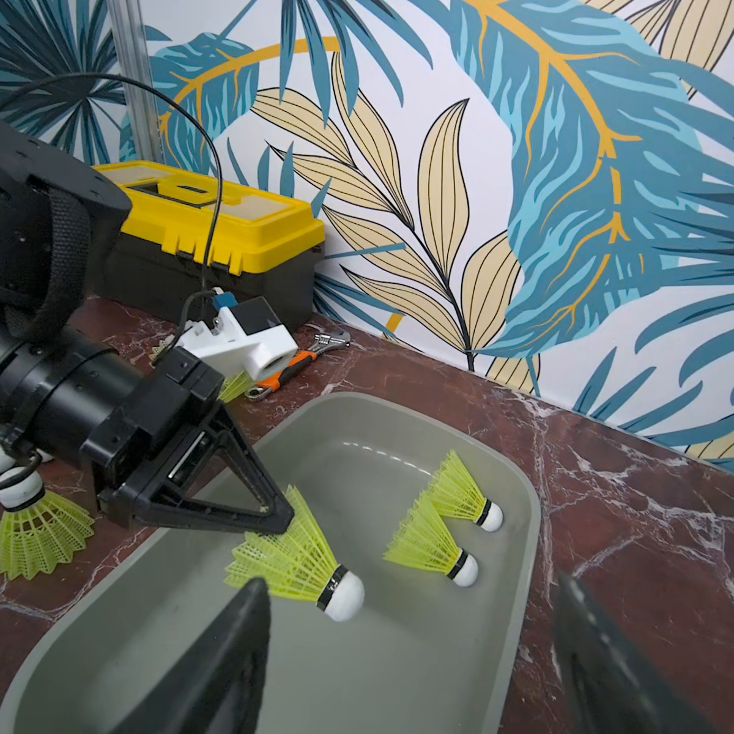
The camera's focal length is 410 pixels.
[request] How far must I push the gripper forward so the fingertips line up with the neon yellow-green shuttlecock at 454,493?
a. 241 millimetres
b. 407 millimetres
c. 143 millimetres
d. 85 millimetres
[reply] a. 241 millimetres
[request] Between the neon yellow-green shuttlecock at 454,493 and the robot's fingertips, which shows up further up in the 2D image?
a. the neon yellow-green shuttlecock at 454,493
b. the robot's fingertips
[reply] a. the neon yellow-green shuttlecock at 454,493
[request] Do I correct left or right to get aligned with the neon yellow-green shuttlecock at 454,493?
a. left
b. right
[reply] b. right
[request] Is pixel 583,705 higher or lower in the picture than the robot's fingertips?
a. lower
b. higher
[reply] a. lower
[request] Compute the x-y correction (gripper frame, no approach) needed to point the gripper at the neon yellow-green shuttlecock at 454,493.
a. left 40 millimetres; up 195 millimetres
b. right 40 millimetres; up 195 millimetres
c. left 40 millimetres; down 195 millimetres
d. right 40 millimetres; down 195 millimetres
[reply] d. right 40 millimetres; down 195 millimetres
